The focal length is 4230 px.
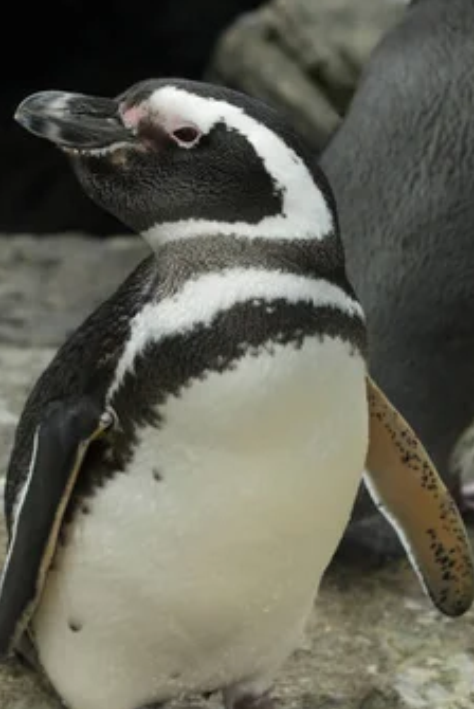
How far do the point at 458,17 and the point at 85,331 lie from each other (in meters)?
2.81

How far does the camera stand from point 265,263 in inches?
191

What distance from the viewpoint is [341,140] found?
760 centimetres

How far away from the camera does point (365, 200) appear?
7322mm

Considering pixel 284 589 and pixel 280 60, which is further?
pixel 280 60

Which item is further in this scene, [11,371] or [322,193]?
[11,371]

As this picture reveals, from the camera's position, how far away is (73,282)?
1022 centimetres

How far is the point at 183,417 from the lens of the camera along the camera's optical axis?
4820mm

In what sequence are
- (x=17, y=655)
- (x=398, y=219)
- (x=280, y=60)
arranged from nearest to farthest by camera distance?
(x=17, y=655), (x=398, y=219), (x=280, y=60)

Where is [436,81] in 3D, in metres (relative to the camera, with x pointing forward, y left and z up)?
(7.61, -0.36, 0.49)

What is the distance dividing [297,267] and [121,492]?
35cm

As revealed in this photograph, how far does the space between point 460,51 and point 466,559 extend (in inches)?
83.0

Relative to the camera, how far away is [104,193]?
16.3 feet

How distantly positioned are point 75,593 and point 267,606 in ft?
0.78

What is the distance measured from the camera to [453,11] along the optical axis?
25.8 feet

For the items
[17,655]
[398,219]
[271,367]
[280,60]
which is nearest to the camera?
[271,367]

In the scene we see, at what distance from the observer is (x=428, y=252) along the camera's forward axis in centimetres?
723

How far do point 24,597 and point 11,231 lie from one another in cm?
907

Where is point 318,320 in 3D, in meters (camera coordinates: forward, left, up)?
(4.84, -0.09, 0.04)

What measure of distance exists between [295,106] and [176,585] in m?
7.49

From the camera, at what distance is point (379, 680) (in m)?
6.19

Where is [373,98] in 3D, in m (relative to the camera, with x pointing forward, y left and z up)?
(7.67, -0.25, 0.46)

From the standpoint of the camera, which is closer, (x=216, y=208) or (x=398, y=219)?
(x=216, y=208)
